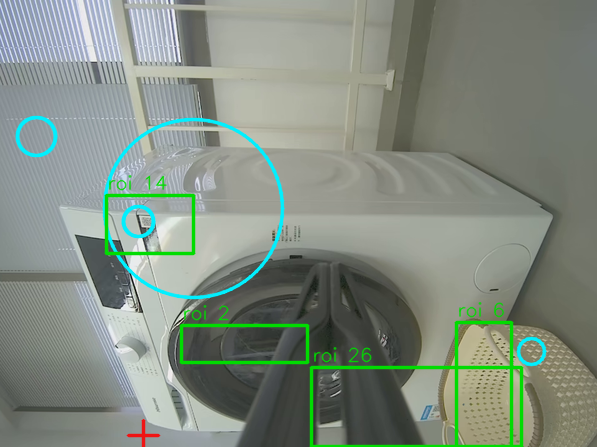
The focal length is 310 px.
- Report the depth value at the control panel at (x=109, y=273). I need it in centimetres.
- 45.3 cm.
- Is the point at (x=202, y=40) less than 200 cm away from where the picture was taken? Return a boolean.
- True
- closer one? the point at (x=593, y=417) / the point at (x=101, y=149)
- The point at (x=593, y=417).
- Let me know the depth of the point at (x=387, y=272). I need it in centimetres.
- 44.9 cm.
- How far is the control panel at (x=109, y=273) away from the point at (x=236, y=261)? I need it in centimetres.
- 18.5 cm.
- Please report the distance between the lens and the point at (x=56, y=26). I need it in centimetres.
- 104.9 cm.
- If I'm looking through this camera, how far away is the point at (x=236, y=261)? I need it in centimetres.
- 43.7 cm.
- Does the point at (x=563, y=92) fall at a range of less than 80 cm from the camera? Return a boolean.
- True
